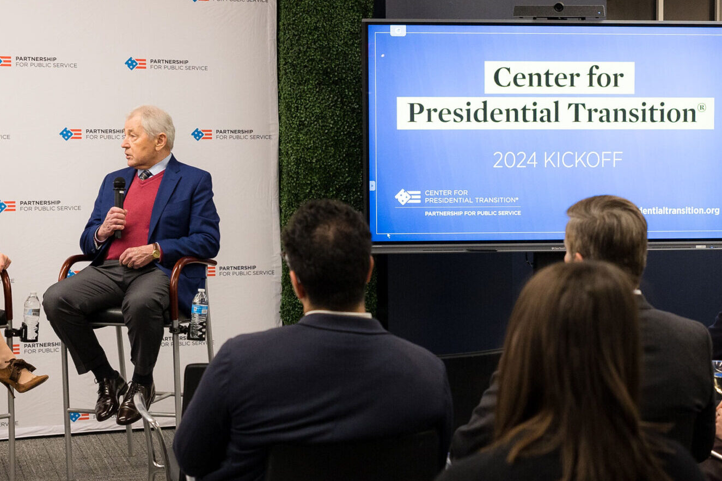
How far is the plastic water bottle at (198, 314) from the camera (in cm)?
390.4
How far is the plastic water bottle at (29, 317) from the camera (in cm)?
391.4
